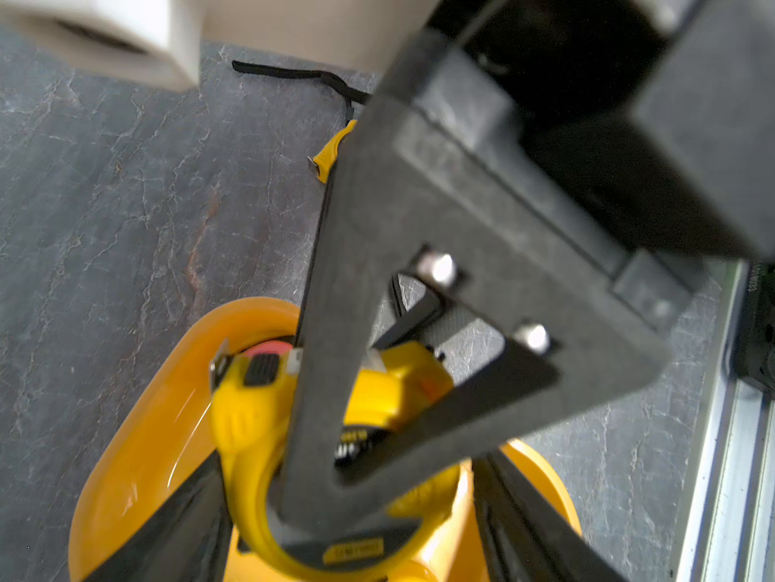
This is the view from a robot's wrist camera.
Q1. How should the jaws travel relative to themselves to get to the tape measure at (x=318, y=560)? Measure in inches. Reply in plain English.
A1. Your fingertips get to the tape measure at (x=318, y=560) if you move the hand 0.3 inches left, 0.3 inches down and 0.7 inches back.

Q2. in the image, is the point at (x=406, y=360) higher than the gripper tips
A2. Yes.

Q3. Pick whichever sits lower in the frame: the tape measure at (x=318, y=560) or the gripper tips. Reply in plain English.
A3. The tape measure at (x=318, y=560) is lower in the frame.

